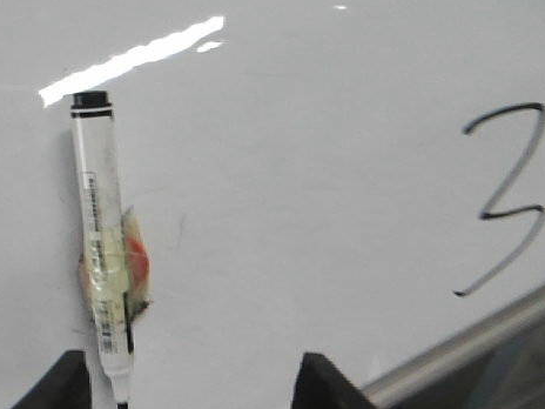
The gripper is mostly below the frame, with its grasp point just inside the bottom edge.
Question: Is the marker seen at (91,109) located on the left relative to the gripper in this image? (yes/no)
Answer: Yes

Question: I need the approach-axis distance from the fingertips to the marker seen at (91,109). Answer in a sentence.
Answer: The approach depth from the fingertips to the marker seen at (91,109) is about 11.0 centimeters.

